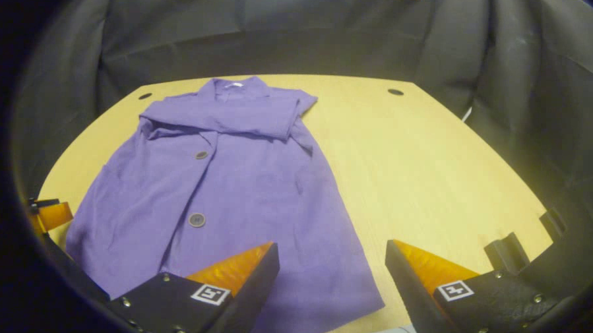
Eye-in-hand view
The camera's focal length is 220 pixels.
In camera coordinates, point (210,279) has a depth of 0.091 m.
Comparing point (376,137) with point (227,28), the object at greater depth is point (227,28).
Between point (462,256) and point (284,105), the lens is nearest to point (462,256).
